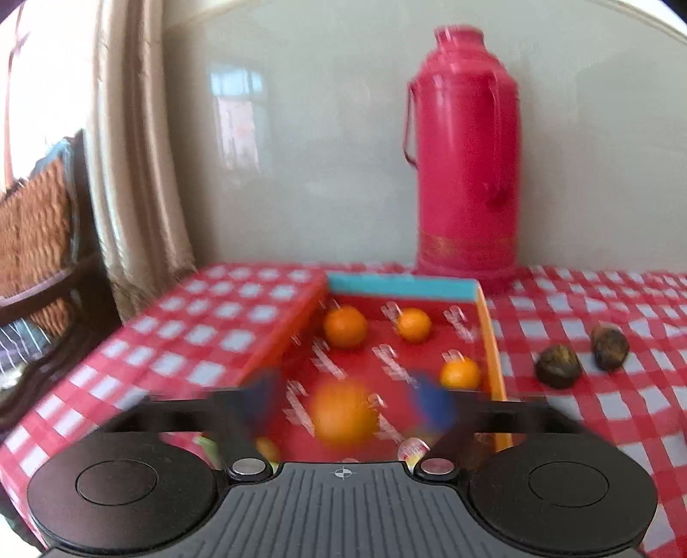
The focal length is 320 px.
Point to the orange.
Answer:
[344,414]

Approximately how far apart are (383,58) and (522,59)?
22.9 centimetres

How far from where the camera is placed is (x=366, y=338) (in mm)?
328

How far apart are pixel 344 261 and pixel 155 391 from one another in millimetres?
393

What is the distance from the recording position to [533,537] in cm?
3.5

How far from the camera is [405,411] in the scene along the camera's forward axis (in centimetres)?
23.4

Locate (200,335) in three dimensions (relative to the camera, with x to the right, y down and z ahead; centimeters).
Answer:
(-17.1, 4.7, 35.6)

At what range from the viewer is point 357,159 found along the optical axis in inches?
19.39

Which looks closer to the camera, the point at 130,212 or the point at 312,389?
the point at 312,389

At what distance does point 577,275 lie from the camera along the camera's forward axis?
0.420 m

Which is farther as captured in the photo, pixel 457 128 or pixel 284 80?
pixel 284 80

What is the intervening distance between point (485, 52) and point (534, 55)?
0.168m

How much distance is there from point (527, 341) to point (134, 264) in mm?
640

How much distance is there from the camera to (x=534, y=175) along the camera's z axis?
425mm

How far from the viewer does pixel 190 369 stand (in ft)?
0.978

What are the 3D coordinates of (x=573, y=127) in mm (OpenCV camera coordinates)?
(374, -276, 367)

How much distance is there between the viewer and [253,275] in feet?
1.683

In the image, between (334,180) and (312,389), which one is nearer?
(312,389)
